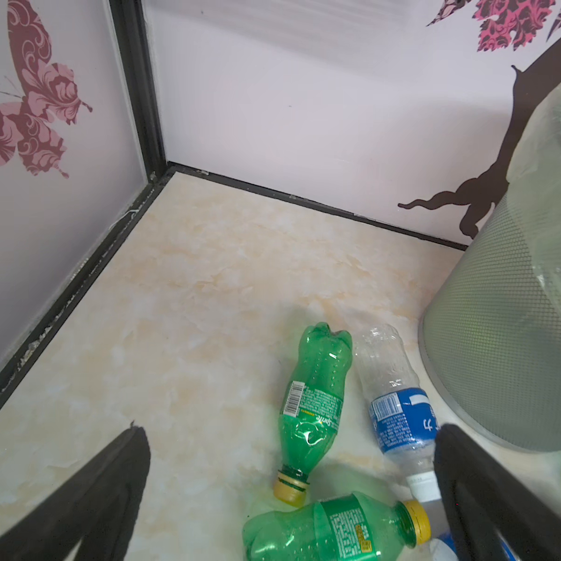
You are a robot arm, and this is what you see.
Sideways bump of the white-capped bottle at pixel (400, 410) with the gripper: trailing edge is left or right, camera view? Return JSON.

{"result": "left"}

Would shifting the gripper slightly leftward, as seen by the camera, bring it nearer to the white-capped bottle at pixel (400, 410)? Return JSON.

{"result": "no"}

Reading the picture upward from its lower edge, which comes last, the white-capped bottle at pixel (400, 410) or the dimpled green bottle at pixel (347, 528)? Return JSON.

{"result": "the white-capped bottle"}

